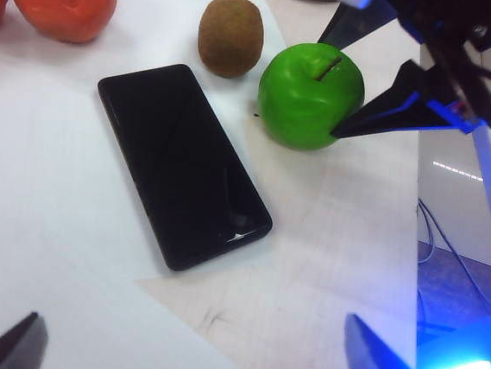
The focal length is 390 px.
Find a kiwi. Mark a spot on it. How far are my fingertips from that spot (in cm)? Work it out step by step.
Where the fingertips would meet: pixel (192, 319), depth ≈ 9.5 cm
Kiwi: pixel (231, 36), depth ≈ 32.0 cm
Ahead = object depth − fingertip depth = 32.0 − 9.5 = 22.5 cm
Right of the fingertips ≈ 1.0 cm
Down from the fingertips ≈ -14.1 cm
Distance = √(ahead² + right² + down²) = √(22.5² + 1.0² + (-14.1)²) = 26.6 cm
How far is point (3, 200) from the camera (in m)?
0.26
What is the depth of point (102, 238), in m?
0.26
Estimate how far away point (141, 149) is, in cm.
29.0
